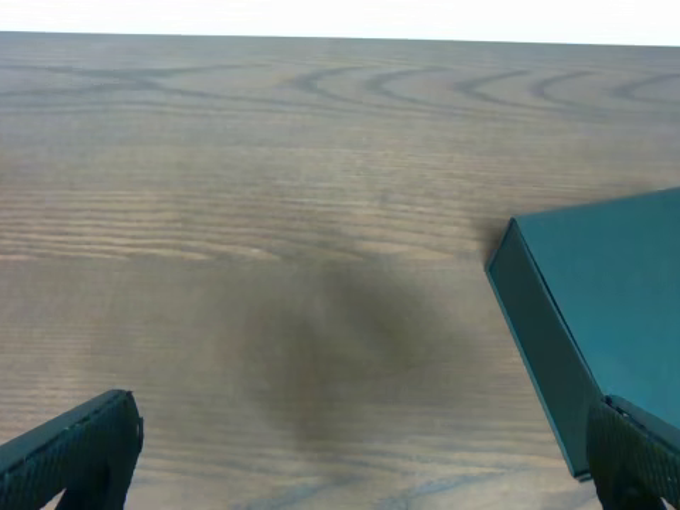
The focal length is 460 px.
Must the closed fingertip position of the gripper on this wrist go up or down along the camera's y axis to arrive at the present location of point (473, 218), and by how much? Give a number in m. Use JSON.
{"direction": "up", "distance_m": 0.069}

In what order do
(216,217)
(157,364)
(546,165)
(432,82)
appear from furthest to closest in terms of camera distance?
(432,82)
(546,165)
(216,217)
(157,364)

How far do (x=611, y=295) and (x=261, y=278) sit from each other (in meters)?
0.276

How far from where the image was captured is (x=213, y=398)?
35.3cm

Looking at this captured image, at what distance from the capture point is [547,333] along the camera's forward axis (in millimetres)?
318

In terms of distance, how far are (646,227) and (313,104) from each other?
0.366 metres

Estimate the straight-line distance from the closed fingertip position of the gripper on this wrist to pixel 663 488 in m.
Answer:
0.054

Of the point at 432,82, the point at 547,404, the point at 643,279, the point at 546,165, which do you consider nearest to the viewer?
the point at 643,279

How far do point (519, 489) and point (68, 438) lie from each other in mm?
322

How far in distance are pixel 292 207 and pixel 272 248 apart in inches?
2.00

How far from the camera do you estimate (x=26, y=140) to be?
508 mm

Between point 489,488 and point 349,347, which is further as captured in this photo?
point 349,347

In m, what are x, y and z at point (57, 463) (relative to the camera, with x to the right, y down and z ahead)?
(-0.044, 0.032, 0.073)

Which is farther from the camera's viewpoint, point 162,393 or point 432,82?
point 432,82

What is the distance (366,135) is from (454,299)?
0.217 meters

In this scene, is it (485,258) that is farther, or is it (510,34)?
(510,34)

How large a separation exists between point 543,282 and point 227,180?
31.6cm

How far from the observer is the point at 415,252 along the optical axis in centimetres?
42.2

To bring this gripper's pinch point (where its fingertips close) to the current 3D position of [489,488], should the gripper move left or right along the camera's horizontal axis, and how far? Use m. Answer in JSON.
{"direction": "right", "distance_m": 0.100}

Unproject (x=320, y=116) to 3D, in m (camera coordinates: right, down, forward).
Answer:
(-0.021, -0.157, 0.525)

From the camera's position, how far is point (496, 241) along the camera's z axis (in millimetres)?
428

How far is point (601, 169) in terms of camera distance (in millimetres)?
478

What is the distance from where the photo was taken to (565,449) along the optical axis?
1.061 ft

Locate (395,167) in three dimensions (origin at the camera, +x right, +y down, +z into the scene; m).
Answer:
(0.059, -0.091, 0.481)

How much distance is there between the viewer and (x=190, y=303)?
0.397m

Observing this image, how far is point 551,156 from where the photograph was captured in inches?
19.27

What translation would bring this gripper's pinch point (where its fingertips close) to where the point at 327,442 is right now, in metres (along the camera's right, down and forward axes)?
(-0.013, 0.102, 0.239)
